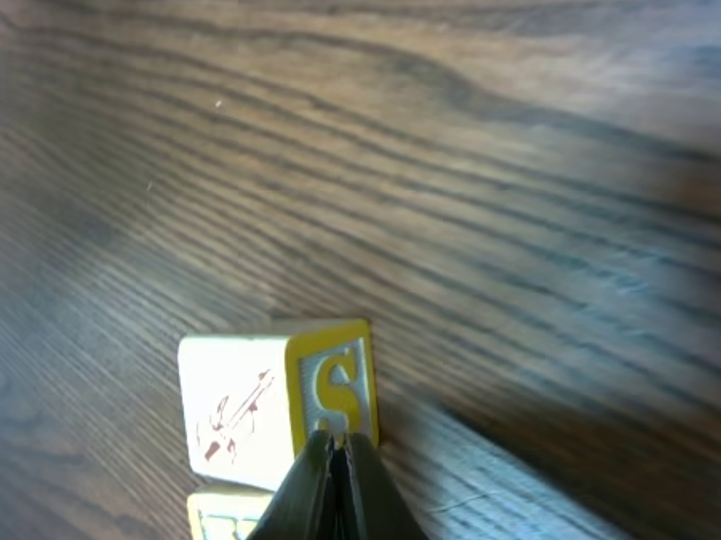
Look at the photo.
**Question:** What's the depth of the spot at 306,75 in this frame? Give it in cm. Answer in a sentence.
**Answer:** The spot at 306,75 sits about 12.3 cm away.

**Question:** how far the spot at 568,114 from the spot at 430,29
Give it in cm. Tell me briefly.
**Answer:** Straight line: 3.3 cm.

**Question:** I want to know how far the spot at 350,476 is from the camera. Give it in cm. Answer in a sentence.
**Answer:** It's about 7.4 cm away.

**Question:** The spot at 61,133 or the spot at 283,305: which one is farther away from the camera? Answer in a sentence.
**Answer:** I think the spot at 61,133.

